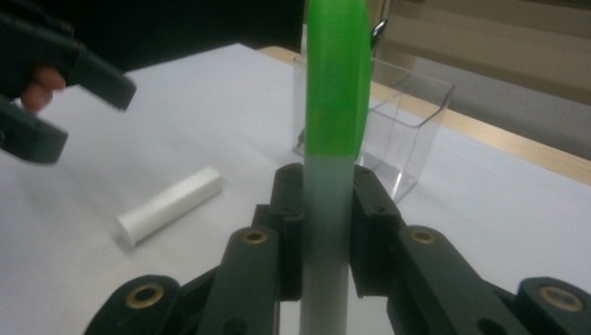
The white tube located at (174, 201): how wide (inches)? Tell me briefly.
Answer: It's about 1 inch across.
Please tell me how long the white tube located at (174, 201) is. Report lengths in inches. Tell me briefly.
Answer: Around 3 inches, longest side.
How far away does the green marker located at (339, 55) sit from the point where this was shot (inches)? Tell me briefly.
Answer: Estimated at 3 inches.
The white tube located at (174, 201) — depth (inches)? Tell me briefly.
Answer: The depth is 10 inches.
